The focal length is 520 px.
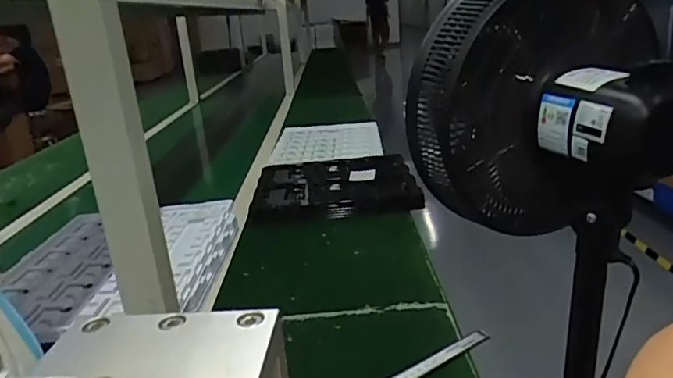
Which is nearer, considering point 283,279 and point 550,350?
point 283,279

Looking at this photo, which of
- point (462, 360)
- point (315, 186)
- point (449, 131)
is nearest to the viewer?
point (462, 360)

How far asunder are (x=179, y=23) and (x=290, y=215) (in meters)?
1.68

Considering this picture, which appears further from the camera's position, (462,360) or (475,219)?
(475,219)

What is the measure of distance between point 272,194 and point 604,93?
0.61 metres

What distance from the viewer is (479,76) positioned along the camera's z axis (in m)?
0.60

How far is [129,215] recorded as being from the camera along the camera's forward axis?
474 millimetres

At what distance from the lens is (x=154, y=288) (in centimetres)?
49.5

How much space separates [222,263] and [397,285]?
0.832 feet

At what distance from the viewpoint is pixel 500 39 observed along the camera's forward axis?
609 millimetres

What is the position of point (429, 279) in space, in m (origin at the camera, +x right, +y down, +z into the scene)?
(0.130, 0.126, 0.717)

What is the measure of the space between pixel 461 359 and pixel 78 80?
1.458 ft

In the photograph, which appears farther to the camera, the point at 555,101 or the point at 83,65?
the point at 555,101

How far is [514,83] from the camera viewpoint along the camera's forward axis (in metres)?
0.61

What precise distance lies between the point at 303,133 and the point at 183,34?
4.049 ft

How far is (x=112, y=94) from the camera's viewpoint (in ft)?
1.41

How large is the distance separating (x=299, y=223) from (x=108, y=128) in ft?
1.50

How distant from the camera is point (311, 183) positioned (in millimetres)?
1025

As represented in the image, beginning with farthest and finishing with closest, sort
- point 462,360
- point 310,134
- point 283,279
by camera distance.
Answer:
point 310,134, point 283,279, point 462,360

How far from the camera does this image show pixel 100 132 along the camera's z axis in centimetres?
44.5

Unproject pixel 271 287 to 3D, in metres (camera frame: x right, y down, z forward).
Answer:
(-0.093, 0.140, 0.736)

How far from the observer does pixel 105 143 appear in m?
0.45

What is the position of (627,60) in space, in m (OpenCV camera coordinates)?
(0.409, -0.181, 0.727)
